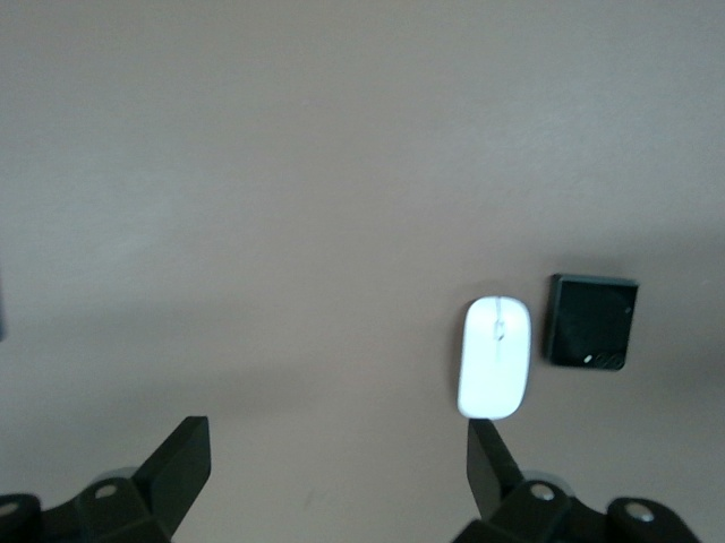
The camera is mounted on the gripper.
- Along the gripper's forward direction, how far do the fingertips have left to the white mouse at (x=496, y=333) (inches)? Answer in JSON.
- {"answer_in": 8.4}
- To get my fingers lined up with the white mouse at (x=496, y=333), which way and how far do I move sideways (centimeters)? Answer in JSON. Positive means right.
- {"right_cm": 12.2}
